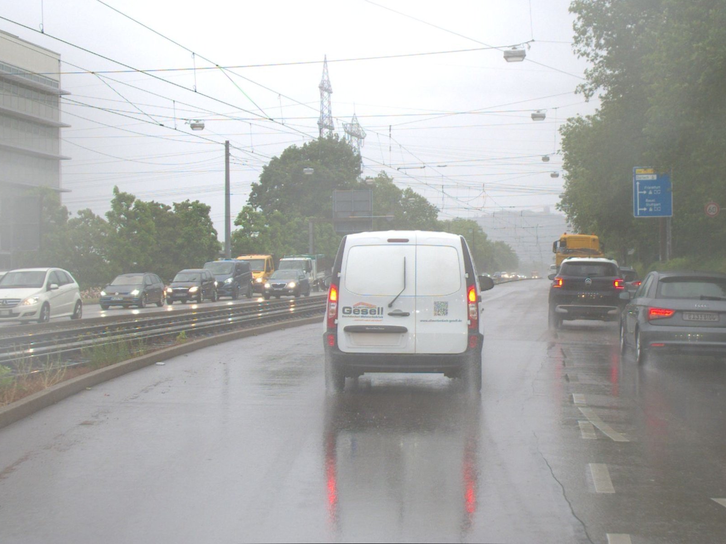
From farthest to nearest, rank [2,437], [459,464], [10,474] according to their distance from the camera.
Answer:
[459,464], [2,437], [10,474]

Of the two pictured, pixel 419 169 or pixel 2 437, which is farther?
pixel 419 169

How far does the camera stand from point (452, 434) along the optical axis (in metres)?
16.2

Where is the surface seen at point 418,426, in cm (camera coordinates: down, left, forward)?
(160, -58, 1619)

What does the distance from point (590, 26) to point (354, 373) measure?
41.7 meters

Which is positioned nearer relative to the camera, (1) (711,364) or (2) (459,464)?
(2) (459,464)

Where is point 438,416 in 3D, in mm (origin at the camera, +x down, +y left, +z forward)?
(1498, -780, 16193)

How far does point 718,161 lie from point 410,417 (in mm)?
56022

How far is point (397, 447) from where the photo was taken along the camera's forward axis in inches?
640

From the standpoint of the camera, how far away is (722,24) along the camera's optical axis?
57.7 m

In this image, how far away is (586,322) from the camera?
3450 centimetres

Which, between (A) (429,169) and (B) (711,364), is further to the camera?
(B) (711,364)

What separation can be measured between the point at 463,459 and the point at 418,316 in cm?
155

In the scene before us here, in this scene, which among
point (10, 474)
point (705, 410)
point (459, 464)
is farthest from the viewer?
point (705, 410)

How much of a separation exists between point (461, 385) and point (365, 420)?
1.13m

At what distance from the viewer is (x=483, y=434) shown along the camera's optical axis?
16270mm

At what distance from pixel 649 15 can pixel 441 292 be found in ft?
136

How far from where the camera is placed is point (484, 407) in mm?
15818

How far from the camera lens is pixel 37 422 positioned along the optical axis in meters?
13.9

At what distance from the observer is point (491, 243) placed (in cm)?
1630

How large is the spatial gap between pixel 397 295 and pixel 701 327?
6442mm

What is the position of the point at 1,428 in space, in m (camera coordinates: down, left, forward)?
(1.27, 2.95, 12.67)

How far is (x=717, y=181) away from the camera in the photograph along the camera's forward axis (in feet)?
253
